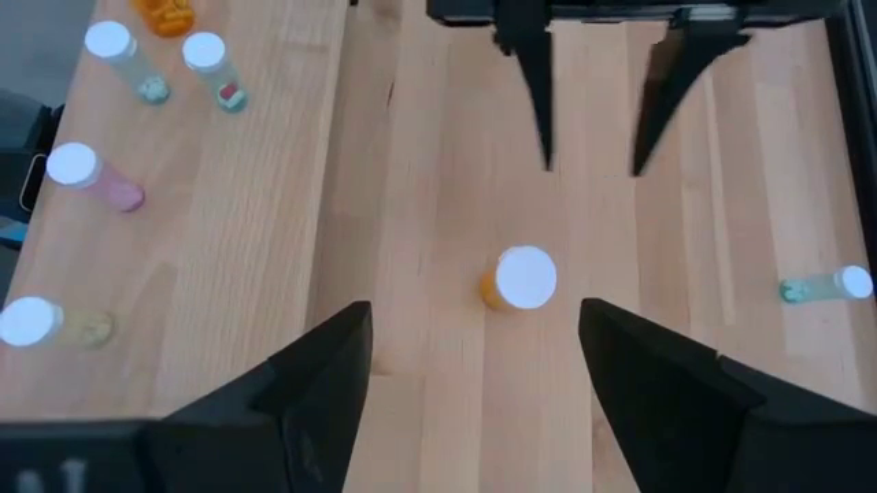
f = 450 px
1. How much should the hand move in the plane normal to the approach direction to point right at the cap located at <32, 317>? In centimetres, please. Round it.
23 centimetres left, 7 centimetres down
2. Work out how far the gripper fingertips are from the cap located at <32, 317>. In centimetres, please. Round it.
27 centimetres
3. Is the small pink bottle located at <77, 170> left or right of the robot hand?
Left
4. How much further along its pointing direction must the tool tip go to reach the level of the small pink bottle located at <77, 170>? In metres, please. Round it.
0.16 metres
